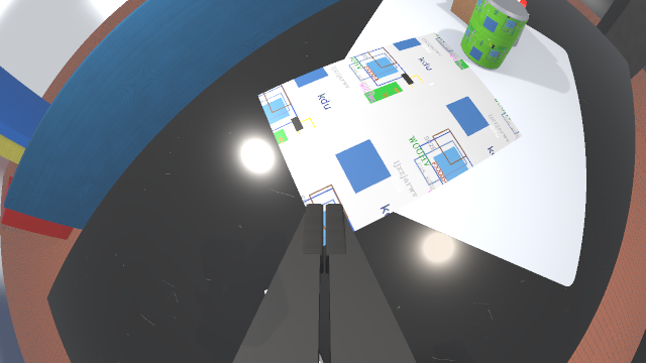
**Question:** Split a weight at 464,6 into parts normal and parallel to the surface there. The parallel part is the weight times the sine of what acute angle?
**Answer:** ~90 degrees.

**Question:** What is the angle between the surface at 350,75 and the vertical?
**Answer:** ~90 degrees.

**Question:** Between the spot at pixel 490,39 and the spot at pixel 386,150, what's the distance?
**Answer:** ~223 millimetres.

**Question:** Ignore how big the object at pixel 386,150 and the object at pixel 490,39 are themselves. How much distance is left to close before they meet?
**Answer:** ~11 millimetres.

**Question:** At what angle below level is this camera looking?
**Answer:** ~72 degrees.

